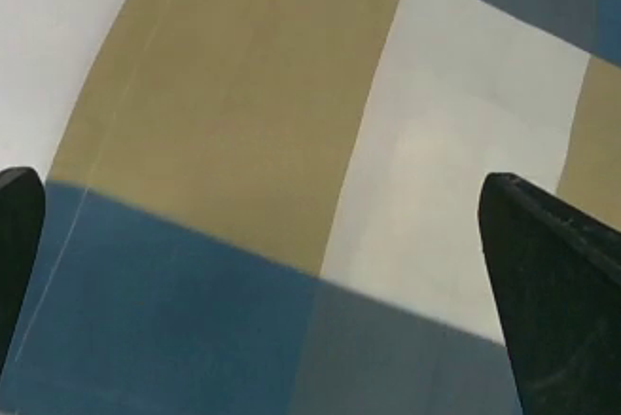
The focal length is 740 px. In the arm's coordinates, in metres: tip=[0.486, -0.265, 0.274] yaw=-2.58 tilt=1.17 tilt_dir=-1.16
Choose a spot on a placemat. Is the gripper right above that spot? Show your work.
Placemat: at (390, 127)
Where the gripper would land: (112, 250)
Error right in the picture ≈ 0.154 m
Error up in the picture ≈ 0.074 m
Picture right, in the arm's axes = (cos(yaw), sin(yaw)) = (cos(-2.58), sin(-2.58)) = (-0.846, -0.533)
Picture up, in the arm's axes = (-sin(yaw), cos(yaw)) = (0.533, -0.846)
Move = error right × picture right + error up × picture up = 0.154 × (-0.846, -0.533) + 0.074 × (0.533, -0.846) = (-0.091, -0.145) m
Goal = tip + move = (0.486, -0.265) + (-0.091, -0.145) = (0.395, -0.410) m
Length of the move = √((-0.091)² + (-0.145)²) = 0.171 m
Lined up (within 0.02 m)? 0.171 ≥ 0.02, so no
